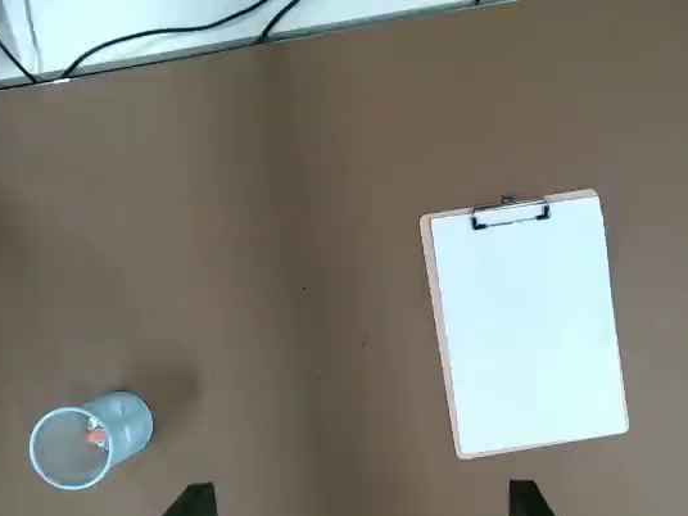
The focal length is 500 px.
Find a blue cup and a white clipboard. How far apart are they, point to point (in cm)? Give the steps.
Blue cup: at (85, 443), depth ≈ 58.0 cm
White clipboard: at (528, 327), depth ≈ 62.1 cm
Offset across the image ≈ 54.7 cm
Depth offset = 62.1 − 58.0 = 4.1 cm
Total distance = √(offset across the image² + depth offset²) = √(54.7² + 4.1²) = 54.9 cm
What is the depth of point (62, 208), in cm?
61.5
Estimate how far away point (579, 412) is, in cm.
62.7
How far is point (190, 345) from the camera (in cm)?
62.2
